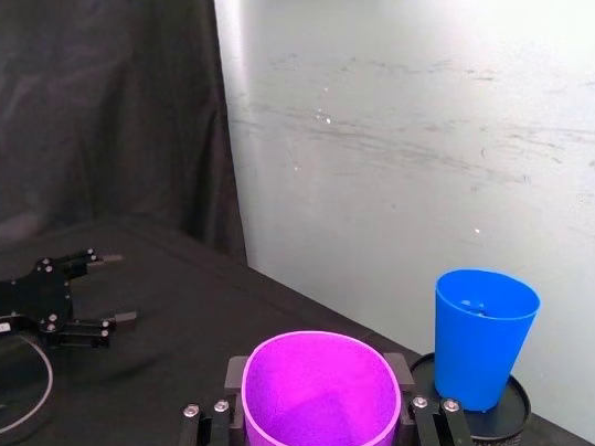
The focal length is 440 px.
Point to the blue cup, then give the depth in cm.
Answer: 484,333, 26.3cm
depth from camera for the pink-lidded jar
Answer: Not in this picture.
